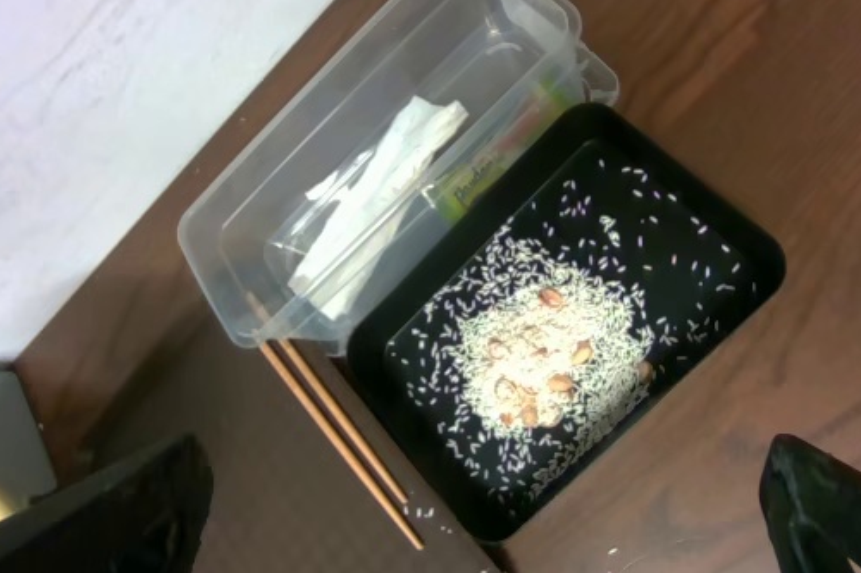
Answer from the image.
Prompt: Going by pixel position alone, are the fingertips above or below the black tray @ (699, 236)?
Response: below

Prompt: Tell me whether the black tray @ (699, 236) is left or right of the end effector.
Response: right

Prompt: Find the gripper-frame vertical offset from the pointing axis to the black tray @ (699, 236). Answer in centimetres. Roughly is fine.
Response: 6 cm down

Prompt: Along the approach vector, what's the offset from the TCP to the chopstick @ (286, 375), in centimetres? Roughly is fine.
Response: 33 cm

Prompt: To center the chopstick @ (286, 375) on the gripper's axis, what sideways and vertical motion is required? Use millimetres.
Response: 169 mm to the left, 206 mm down

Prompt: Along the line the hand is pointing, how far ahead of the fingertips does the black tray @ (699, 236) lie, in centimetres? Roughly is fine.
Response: 29 cm

